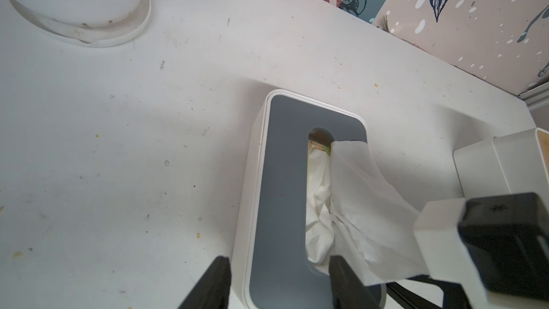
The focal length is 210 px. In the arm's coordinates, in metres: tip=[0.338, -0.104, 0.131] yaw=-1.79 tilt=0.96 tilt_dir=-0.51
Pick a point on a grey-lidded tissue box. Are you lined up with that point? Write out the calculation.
Grey-lidded tissue box: pixel (278, 173)
Spot straight below the gripper: (249, 259)
Error right in the picture: about 0.021 m
Error up in the picture: about 0.061 m
Picture right, in the arm's axes = (cos(yaw), sin(yaw)) = (cos(-1.79), sin(-1.79)) = (-0.217, -0.976)
Picture up, in the arm's axes = (-sin(yaw), cos(yaw)) = (0.976, -0.217)
Move = error right * picture right + error up * picture up = 0.021 * (-0.217, -0.976) + 0.061 * (0.976, -0.217) = (0.055, -0.034) m
Goal = tip + move = (0.338, -0.104) + (0.055, -0.034) = (0.393, -0.138) m
Distance to move = sqrt(0.055^2 + (-0.034)^2) = 0.065 m
Lined up (within 0.02 m)? 0.065 >= 0.02, so no
